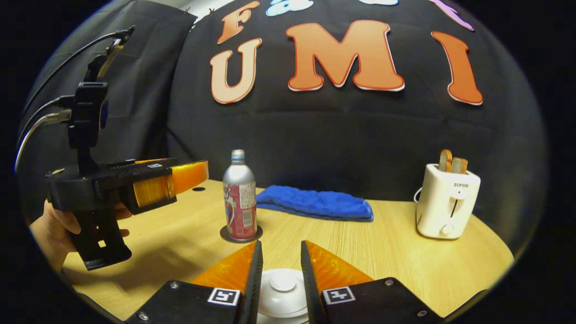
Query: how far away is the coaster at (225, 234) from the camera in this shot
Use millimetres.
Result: 340 mm
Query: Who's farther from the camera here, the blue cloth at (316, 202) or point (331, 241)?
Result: The blue cloth at (316, 202)
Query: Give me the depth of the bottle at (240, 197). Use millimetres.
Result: 305 mm
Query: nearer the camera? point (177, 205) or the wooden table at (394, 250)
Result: The wooden table at (394, 250)
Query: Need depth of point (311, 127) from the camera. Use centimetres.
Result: 57 cm
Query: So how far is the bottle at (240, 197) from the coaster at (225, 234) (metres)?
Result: 0.12 m
